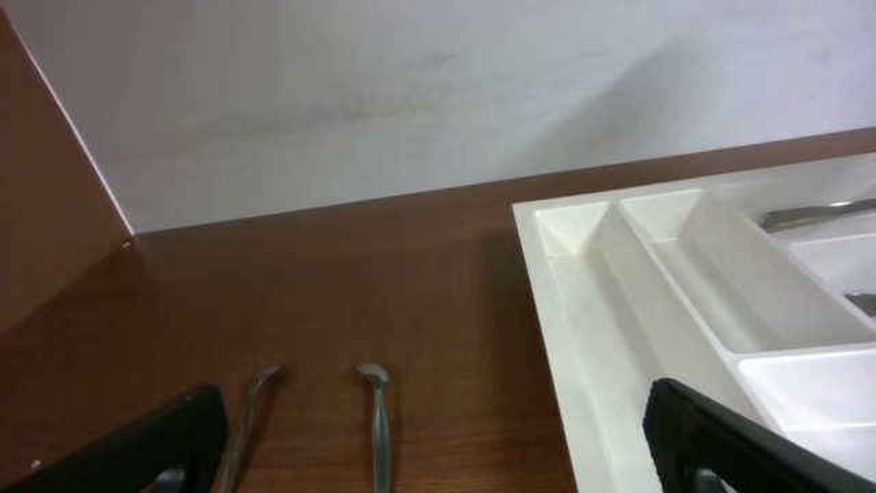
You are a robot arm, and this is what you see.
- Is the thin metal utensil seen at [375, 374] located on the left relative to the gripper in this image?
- yes
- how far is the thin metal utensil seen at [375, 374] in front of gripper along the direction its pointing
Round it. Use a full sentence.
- The axial distance from the jaws to the thin metal utensil seen at [375, 374] is 19 centimetres.
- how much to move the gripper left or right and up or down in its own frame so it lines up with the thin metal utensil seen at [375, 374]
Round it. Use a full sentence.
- The sideways and vertical offset from the gripper's axis to the thin metal utensil seen at [375, 374] is 5 centimetres to the left and 16 centimetres down.
